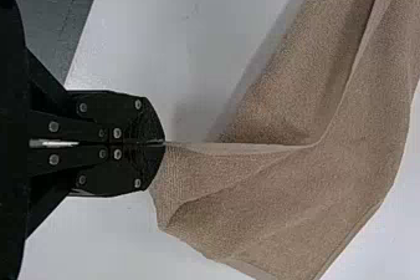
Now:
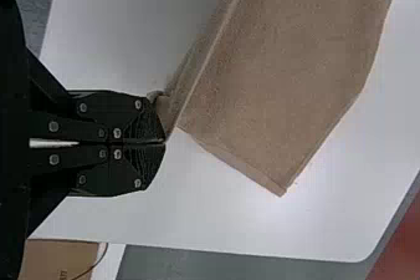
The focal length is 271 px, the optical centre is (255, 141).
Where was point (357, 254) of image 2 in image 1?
out of view
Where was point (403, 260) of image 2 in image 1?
out of view
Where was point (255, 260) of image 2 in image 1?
out of view
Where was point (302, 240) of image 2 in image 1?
out of view
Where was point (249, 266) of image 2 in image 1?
out of view
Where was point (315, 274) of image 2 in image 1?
out of view
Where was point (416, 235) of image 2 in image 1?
out of view
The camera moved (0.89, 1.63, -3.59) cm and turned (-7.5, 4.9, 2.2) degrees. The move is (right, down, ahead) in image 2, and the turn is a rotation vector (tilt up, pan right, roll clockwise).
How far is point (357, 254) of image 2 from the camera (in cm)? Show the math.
Match in image 1: out of view, so can't triangulate
Estimated depth ≈ 53.4 cm
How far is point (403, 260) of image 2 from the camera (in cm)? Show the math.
Match in image 1: out of view, so can't triangulate
Estimated depth ≈ 225.6 cm
